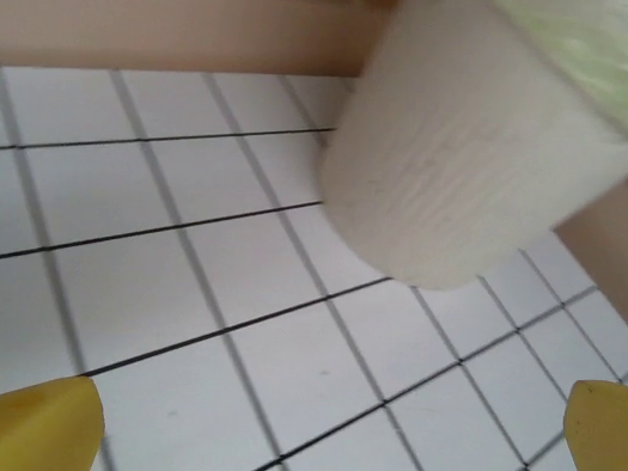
Identify whichever of the point at x=401, y=90 and the point at x=370, y=194 lies farther from the camera. Answer: the point at x=370, y=194
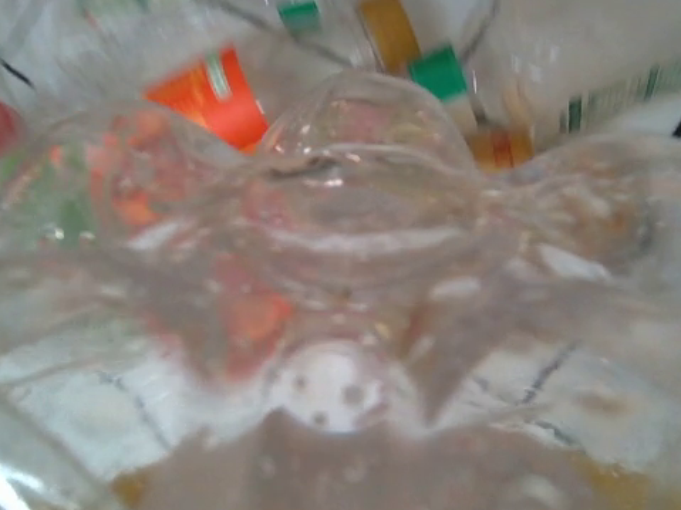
Identify whichever of the point at x=430, y=31 and the point at x=6, y=6 lies farther from the camera. Answer: the point at x=6, y=6
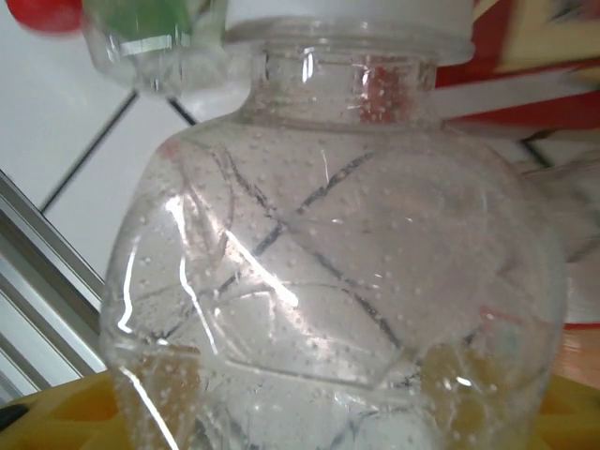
Identify whichever of the point at x=121, y=166 and the point at x=519, y=13 lies farther from the camera. Answer: the point at x=121, y=166
